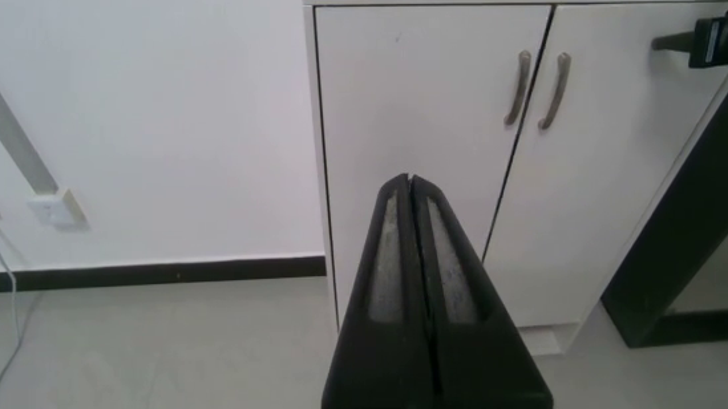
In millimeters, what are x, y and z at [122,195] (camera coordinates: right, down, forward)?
(-471, -17, 864)

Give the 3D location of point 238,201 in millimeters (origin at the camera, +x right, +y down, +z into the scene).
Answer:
(-253, -7, 890)

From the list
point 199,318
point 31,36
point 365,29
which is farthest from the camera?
point 199,318

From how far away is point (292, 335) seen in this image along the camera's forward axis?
3.084ft

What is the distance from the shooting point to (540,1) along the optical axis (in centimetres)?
40.8

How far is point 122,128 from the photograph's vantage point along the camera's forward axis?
2.510 ft

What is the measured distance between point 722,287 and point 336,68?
818 millimetres

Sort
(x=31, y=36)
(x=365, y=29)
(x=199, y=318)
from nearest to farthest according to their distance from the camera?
(x=365, y=29) → (x=31, y=36) → (x=199, y=318)

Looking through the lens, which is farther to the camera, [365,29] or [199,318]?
[199,318]

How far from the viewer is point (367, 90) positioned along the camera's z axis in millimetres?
450

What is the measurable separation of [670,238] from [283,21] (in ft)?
2.475

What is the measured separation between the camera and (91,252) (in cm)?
96.4

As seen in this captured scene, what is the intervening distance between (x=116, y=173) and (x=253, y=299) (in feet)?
1.270

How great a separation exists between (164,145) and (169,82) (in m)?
0.127

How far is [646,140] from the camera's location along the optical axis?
0.530 m

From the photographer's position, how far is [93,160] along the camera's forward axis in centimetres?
80.4

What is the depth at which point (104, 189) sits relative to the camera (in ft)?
2.786

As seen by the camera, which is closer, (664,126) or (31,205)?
(664,126)

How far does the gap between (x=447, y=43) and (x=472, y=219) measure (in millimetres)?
259

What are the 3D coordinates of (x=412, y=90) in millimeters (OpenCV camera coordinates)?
(51, -119, 457)

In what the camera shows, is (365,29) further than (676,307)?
No

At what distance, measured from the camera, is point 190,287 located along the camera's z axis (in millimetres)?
1027

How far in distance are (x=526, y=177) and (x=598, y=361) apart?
57.5 cm
